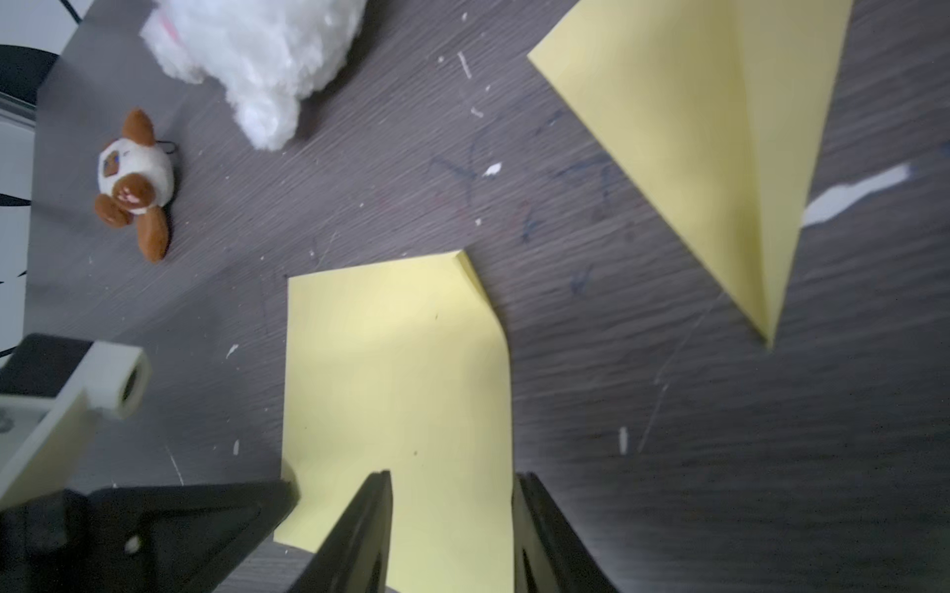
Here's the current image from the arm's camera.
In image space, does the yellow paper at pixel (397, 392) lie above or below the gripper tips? above
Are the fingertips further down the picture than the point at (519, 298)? yes
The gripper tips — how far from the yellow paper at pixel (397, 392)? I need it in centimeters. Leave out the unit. 7.5
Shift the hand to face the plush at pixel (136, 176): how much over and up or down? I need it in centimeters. left 26.0, up 5.2
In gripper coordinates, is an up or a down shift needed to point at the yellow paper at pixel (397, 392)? down
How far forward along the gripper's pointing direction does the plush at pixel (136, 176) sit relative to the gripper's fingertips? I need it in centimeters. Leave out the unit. 21.3
